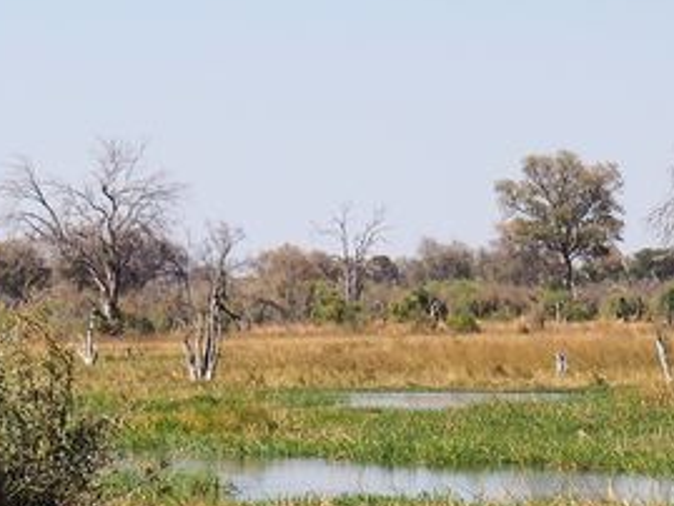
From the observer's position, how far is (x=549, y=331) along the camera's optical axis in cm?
6046

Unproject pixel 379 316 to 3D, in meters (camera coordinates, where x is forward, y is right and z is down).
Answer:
(78.35, 1.81, 2.72)

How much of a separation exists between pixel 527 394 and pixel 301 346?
1656cm

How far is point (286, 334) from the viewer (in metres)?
68.4

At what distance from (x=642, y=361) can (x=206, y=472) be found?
75.3ft

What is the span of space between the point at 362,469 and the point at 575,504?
41.7ft

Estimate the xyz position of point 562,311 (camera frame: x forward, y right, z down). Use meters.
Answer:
(73.18, 8.97, 2.34)

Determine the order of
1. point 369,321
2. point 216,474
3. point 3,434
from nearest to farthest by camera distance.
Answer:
point 3,434, point 216,474, point 369,321

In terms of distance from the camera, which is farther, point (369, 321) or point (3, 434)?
point (369, 321)

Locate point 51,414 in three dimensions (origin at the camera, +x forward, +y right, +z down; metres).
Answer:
(11.76, -1.83, 1.03)

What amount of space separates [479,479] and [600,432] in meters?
4.51

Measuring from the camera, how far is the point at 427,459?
1033 inches

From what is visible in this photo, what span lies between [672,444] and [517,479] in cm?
370

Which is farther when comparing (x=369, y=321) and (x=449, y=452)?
(x=369, y=321)

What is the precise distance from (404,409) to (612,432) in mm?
7393

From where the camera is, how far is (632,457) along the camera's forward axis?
2445 centimetres

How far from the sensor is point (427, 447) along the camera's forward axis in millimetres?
27048

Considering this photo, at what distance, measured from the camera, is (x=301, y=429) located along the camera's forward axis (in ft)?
101

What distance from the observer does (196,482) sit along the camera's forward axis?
67.4ft

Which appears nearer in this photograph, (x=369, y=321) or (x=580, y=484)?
(x=580, y=484)

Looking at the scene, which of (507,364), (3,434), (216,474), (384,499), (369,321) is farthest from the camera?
(369,321)

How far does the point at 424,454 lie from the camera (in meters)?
26.5

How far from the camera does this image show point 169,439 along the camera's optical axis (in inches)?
1157
